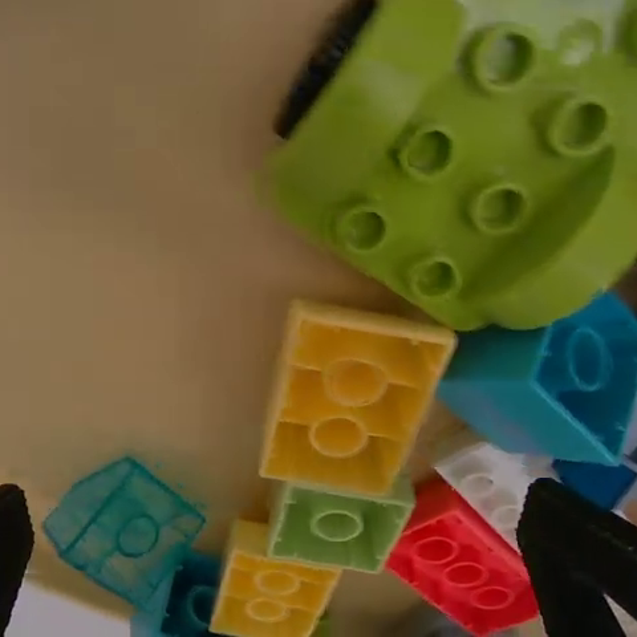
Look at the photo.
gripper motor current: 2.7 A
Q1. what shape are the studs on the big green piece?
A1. round, like short cylinders

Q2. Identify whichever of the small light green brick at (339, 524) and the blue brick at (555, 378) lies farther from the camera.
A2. The small light green brick

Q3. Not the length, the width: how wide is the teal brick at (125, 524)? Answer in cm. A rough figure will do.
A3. Roughly 4 centimeters

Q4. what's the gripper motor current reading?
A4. the gripper motor current is 2.7 A.

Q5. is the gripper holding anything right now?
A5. no, it doesn't look like it's holding anything

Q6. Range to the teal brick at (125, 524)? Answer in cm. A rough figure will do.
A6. Roughly 16 centimeters

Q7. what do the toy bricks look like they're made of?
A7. plastic

